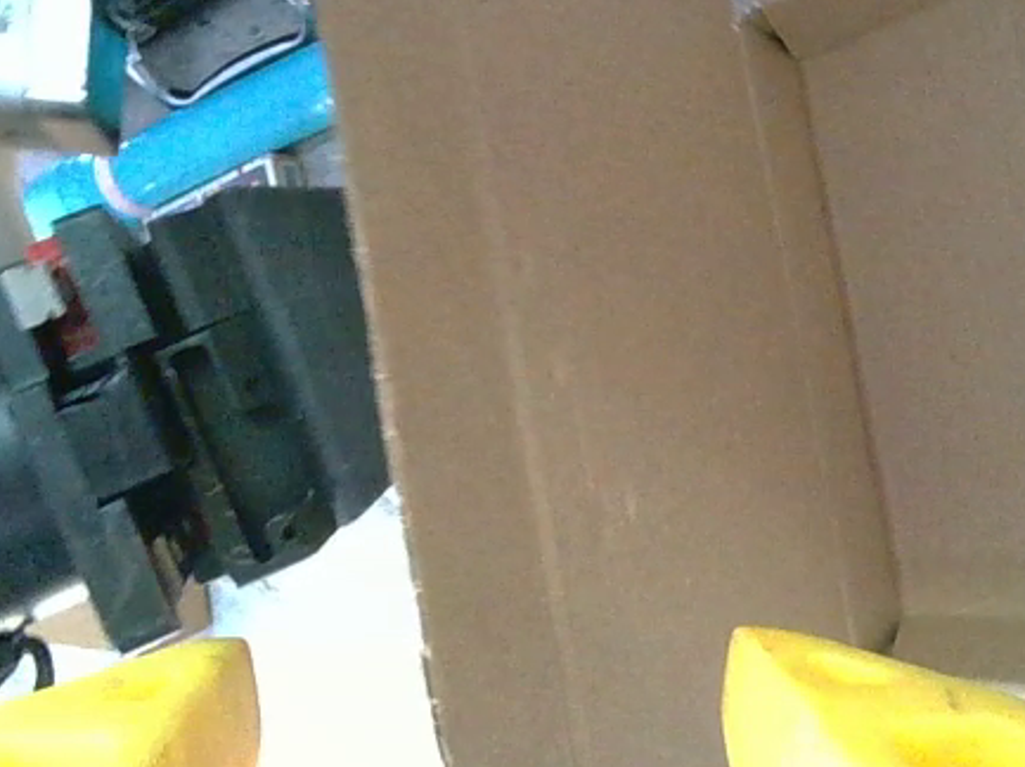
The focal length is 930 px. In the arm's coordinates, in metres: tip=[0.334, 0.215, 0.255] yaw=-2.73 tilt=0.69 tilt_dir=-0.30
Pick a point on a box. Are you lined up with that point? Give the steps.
Box: pixel (874, 379)
Spot straight below the gripper: (881, 423)
Gap right in the image: about -0.002 m
Gap up in the image: about 0.014 m
Image right, in the arm's axes = (cos(yaw), sin(yaw)) = (cos(-2.73), sin(-2.73)) = (-0.916, -0.400)
Image up, in the arm's axes = (-sin(yaw), cos(yaw)) = (0.400, -0.916)
Move = gap right * image right + gap up * image up = -0.002 * (-0.916, -0.400) + 0.014 * (0.400, -0.916) = (0.007, -0.012) m
Target = tip + move = (0.334, 0.215) + (0.007, -0.012) = (0.341, 0.203) m
Length of the move = sqrt(0.007^2 + (-0.012)^2) = 0.014 m
Lined up (within 0.02 m)? 0.014 < 0.02, so yes
